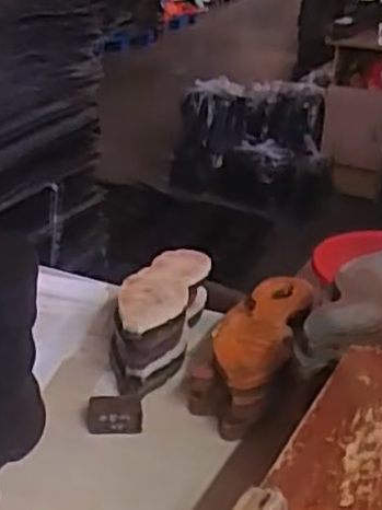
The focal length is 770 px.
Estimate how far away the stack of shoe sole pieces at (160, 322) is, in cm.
111.9
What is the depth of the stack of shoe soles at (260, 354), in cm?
107.9
